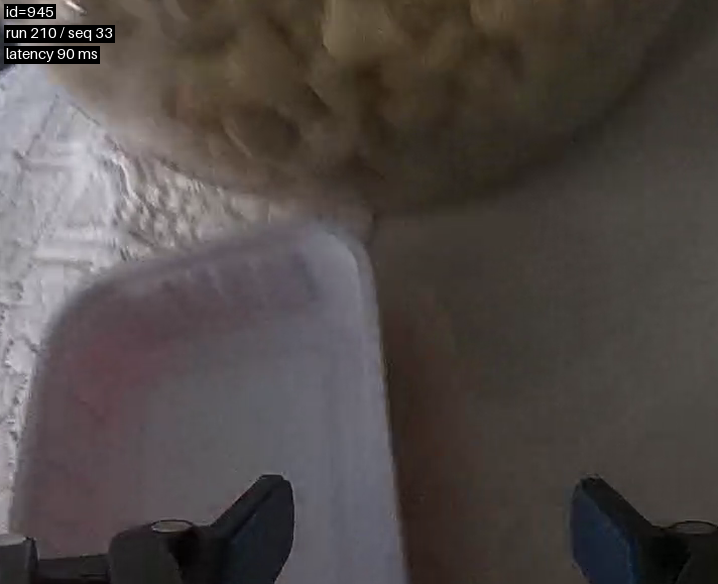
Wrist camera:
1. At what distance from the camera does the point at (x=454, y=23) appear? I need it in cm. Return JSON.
{"answer_cm": 18.6}
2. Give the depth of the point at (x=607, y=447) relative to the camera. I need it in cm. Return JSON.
{"answer_cm": 19.7}
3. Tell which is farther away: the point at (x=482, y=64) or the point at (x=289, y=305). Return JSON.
{"answer": "point at (x=289, y=305)"}
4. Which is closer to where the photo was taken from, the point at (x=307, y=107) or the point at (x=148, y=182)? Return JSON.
{"answer": "point at (x=307, y=107)"}
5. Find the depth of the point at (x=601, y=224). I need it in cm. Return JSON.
{"answer_cm": 23.6}
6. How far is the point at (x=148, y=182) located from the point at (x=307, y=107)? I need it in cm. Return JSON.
{"answer_cm": 14.7}
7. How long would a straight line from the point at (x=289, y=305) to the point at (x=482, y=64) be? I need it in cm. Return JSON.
{"answer_cm": 10.2}
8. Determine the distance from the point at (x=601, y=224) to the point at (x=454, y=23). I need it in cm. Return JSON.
{"answer_cm": 8.8}
